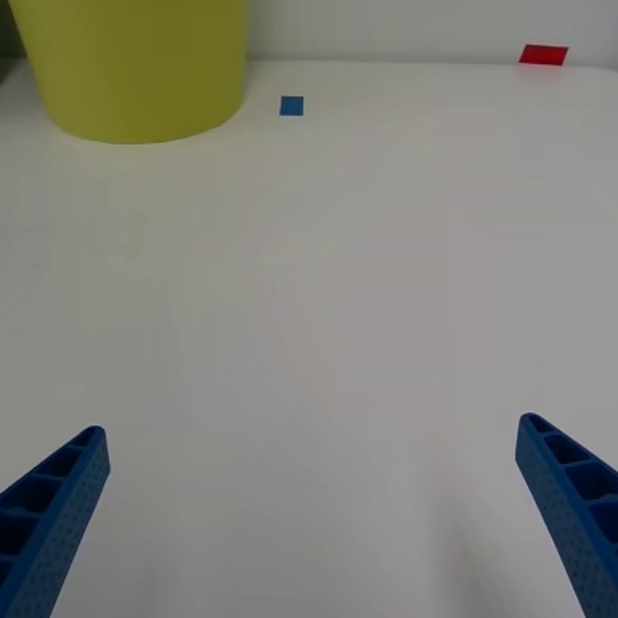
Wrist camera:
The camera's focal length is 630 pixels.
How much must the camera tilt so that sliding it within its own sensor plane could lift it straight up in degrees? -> 42
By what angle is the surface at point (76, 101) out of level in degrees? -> 87
